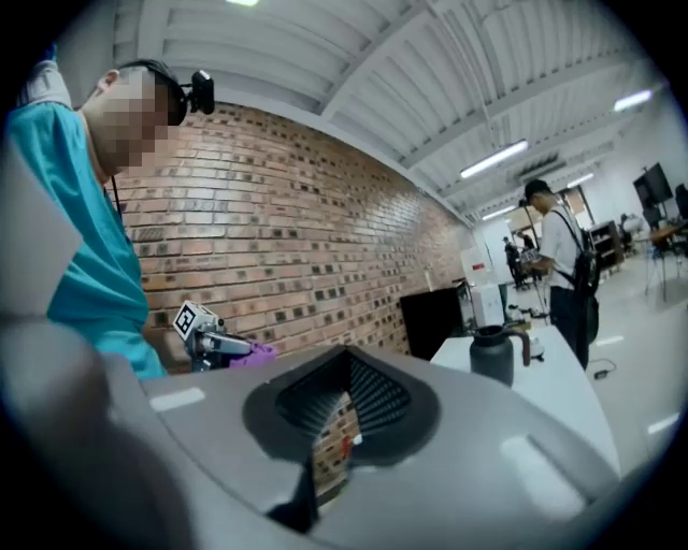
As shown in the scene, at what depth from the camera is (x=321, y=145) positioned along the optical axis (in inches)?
42.89

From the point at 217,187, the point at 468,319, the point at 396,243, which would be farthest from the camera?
the point at 396,243

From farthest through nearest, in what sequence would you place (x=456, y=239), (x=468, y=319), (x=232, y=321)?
(x=456, y=239)
(x=468, y=319)
(x=232, y=321)

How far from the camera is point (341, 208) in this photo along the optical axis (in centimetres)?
102.2

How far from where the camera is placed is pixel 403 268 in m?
1.303

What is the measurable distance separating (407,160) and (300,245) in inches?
94.52

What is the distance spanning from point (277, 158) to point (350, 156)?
745 mm

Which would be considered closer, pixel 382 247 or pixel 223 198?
pixel 223 198

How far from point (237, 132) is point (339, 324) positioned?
1240 mm

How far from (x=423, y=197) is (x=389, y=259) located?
5.458 ft

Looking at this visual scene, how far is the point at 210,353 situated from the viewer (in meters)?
0.245

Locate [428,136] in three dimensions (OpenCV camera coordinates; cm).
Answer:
(119.2, -187.8, 179.4)

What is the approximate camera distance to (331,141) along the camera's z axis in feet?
3.884

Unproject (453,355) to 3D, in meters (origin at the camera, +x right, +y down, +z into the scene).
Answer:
(0.523, 0.420, 0.647)

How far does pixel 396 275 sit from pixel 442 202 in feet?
9.386

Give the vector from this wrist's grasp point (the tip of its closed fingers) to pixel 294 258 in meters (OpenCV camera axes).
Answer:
(-0.230, -0.100, 0.634)

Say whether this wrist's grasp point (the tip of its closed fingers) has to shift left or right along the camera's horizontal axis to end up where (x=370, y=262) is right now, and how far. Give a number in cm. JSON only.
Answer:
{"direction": "right", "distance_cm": 17.5}

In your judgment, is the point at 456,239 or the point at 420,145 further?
the point at 456,239

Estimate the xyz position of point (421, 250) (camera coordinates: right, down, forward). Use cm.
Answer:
(82.1, -18.7, 163.3)

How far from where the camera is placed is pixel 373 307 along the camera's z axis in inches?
38.43

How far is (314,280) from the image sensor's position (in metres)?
0.778

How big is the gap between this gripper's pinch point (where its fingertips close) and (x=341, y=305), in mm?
743

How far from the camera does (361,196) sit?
3.956 ft

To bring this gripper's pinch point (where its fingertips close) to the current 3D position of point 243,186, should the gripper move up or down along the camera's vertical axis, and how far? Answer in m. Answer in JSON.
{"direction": "up", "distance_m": 0.447}

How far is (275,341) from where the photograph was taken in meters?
0.598

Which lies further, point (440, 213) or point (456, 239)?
point (456, 239)

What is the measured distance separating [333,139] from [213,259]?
1.369 metres
